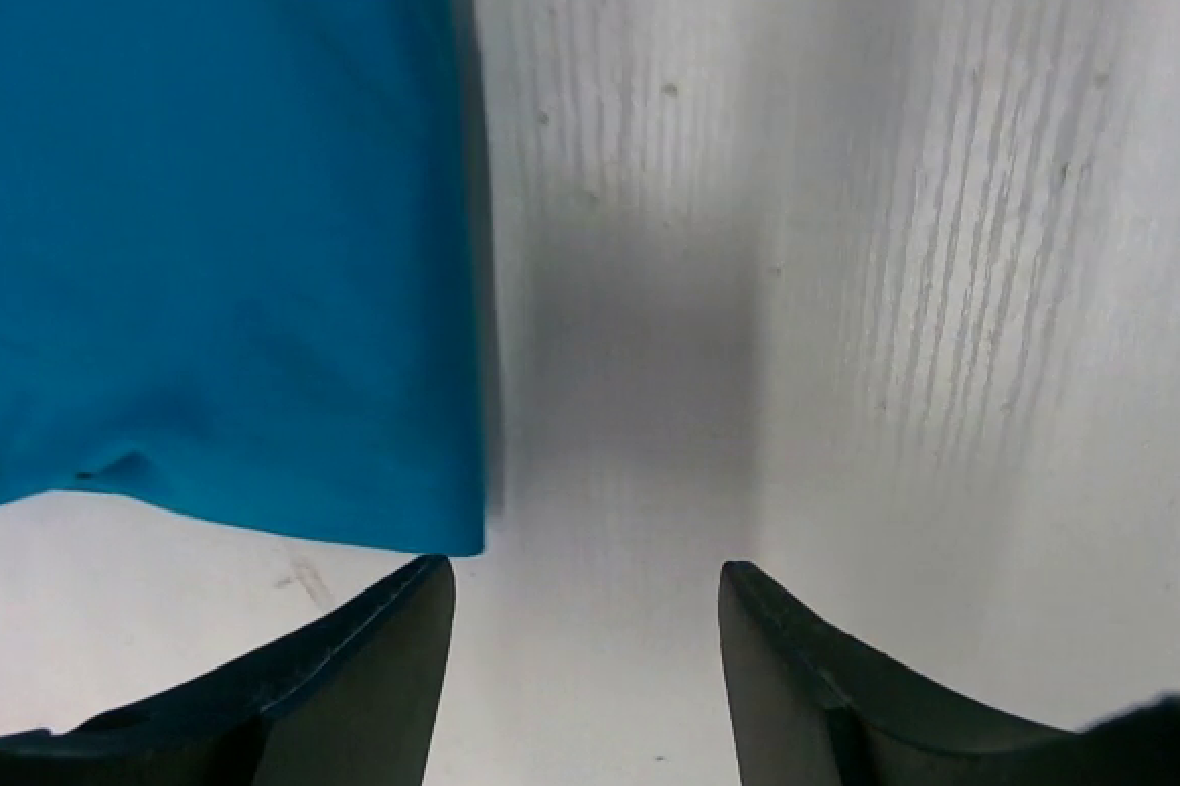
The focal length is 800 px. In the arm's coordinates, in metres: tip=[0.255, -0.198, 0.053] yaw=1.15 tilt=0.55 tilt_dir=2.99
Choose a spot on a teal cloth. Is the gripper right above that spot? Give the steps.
Teal cloth: at (224, 315)
Going straight down, the gripper lands at: (614, 503)
Offset right in the image ~ -0.085 m
Offset up in the image ~ 0.042 m
Image right, in the arm's axes = (cos(yaw), sin(yaw)) = (cos(1.15), sin(1.15)) = (0.408, 0.913)
Image up, in the arm's axes = (-sin(yaw), cos(yaw)) = (-0.913, 0.408)
Move = offset right * image right + offset up * image up = -0.085 * (0.408, 0.913) + 0.042 * (-0.913, 0.408) = (-0.073, -0.060) m
New position = tip + move = (0.255, -0.198) + (-0.073, -0.060) = (0.182, -0.258) m
Length of the move = sqrt((-0.073)**2 + (-0.060)**2) = 0.094 m
Lined up (within 0.02 m)? 0.094 >= 0.02, so no
